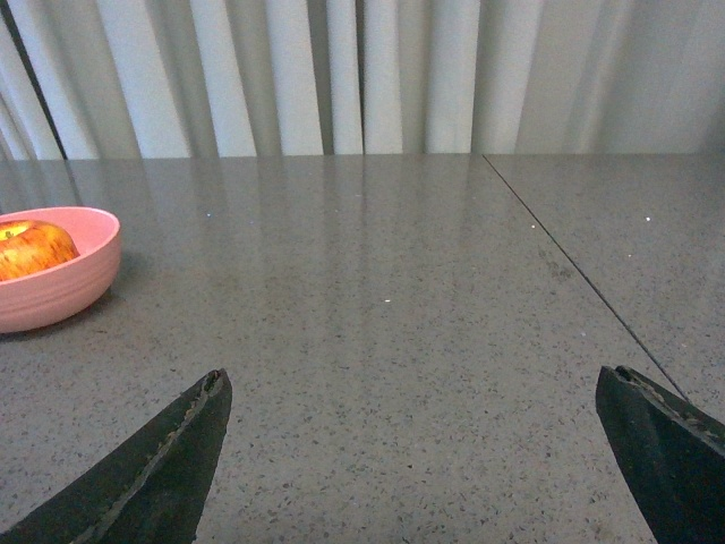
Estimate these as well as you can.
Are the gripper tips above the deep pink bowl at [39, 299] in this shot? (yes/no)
No.
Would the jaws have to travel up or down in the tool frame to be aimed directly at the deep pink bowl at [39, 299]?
You'd move down.
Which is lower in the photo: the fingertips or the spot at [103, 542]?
In the photo, the spot at [103, 542] appears lower than the fingertips.
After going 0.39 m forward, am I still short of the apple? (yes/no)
No
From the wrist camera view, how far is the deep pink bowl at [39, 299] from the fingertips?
That's about 0.286 m.
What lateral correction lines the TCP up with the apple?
My estimate is 0.239 m left.
